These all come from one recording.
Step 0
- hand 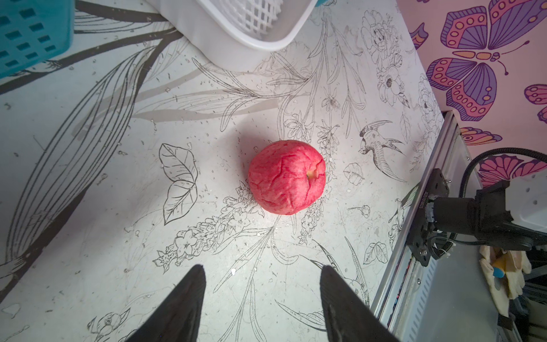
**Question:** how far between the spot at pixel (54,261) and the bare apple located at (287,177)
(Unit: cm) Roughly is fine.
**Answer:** Best guess: 17 cm.

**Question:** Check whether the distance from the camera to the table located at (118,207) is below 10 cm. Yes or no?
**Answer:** No.

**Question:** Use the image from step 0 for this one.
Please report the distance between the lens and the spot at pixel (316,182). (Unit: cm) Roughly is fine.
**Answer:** Maybe 17 cm.

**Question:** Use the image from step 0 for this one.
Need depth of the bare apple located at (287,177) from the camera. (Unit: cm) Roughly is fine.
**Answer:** Roughly 16 cm from the viewpoint.

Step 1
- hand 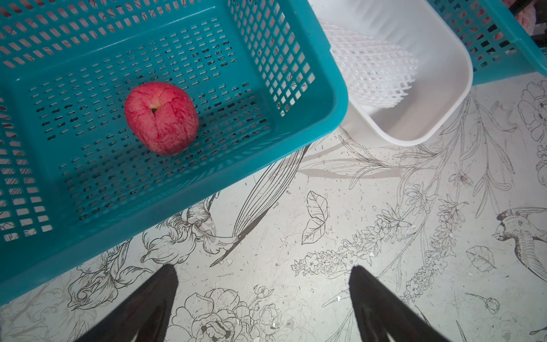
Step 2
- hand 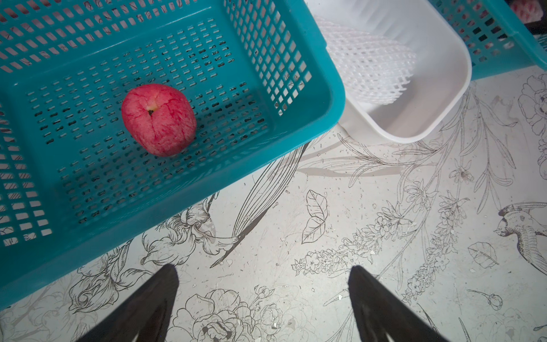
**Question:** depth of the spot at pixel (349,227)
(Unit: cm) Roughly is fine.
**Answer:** It's about 26 cm away.

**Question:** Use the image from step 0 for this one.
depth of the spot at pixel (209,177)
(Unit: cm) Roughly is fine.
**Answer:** The spot at pixel (209,177) sits about 19 cm away.

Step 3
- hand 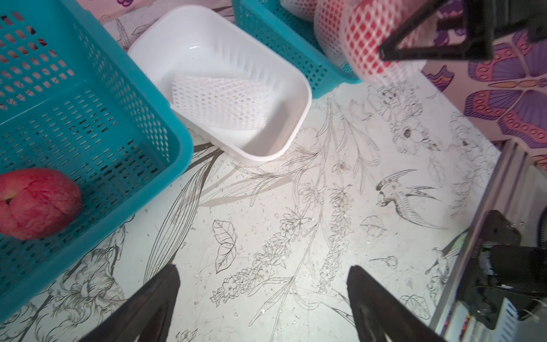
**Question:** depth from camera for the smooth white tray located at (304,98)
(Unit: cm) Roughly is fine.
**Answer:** Depth: 30 cm.

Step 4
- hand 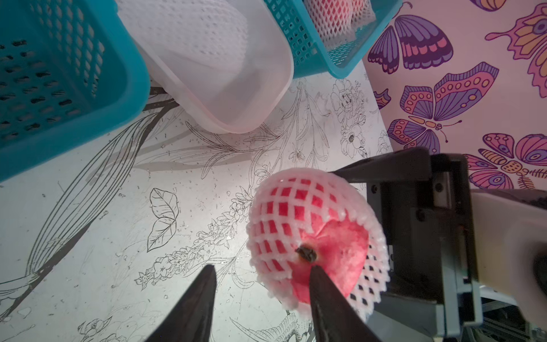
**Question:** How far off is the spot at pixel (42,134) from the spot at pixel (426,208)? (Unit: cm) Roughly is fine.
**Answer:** Straight line: 23 cm.

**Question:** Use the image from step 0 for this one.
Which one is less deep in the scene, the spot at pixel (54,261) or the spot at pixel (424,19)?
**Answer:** Going with the spot at pixel (54,261).

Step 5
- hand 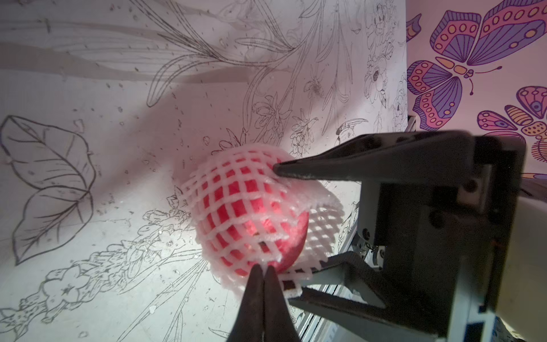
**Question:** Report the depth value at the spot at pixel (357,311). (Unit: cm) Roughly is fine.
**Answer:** I'd say 10 cm.

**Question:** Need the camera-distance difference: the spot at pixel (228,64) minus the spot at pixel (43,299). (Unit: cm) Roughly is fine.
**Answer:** Something like 5 cm.

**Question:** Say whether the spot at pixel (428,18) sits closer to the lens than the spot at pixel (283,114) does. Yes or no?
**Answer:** No.

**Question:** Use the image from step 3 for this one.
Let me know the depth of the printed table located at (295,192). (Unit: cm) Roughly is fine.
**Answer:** Close to 31 cm.

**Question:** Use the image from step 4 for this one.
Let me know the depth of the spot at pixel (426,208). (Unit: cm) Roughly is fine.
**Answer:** Its depth is about 13 cm.

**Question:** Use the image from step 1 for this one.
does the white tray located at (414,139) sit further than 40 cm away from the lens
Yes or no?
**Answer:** No.

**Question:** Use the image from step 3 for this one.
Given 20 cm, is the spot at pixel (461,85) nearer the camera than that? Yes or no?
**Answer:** No.

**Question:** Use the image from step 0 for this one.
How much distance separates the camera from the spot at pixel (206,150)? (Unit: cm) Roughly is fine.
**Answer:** Depth: 19 cm.

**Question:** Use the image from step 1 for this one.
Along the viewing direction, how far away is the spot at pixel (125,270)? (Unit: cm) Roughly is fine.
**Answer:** It's about 22 cm away.

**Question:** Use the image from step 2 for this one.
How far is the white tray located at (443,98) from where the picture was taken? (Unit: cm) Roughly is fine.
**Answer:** The camera is 23 cm from the white tray located at (443,98).

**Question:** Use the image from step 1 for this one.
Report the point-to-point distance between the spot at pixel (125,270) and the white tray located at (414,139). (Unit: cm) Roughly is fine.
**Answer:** roughly 36 cm

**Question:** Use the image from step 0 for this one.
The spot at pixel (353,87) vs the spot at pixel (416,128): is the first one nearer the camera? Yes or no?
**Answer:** Yes.

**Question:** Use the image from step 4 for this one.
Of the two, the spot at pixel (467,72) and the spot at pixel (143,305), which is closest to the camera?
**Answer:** The spot at pixel (143,305), it seems.

